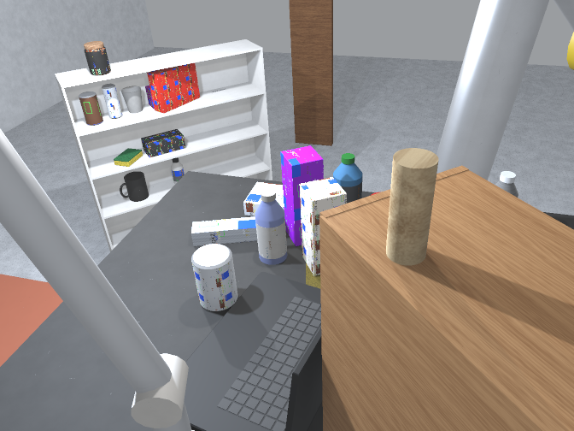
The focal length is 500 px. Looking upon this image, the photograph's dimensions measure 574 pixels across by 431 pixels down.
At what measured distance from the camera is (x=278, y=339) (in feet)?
2.838

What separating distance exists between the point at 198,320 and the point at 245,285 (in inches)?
4.83

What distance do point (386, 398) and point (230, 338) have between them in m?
0.466

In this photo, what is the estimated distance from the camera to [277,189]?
1241 millimetres

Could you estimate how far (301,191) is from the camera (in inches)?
38.11

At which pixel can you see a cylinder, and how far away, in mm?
[411, 204], 372 mm

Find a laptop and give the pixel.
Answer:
(260, 362)

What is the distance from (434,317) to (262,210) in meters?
0.666

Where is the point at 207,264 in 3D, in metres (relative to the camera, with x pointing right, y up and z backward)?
(-0.140, -0.088, -0.894)

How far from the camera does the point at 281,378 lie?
79.8 centimetres

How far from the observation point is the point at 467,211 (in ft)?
1.520

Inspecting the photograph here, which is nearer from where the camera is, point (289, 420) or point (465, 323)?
point (465, 323)

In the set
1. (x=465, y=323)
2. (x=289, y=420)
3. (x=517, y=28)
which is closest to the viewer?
(x=465, y=323)

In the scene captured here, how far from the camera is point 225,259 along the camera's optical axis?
2.965 ft

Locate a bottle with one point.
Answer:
(271, 229)

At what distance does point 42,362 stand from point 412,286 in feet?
2.425

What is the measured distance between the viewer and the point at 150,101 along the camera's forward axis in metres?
2.159

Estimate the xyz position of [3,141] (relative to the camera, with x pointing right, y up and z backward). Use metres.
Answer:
(-0.235, 0.061, -0.422)

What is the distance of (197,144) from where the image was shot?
2307 millimetres
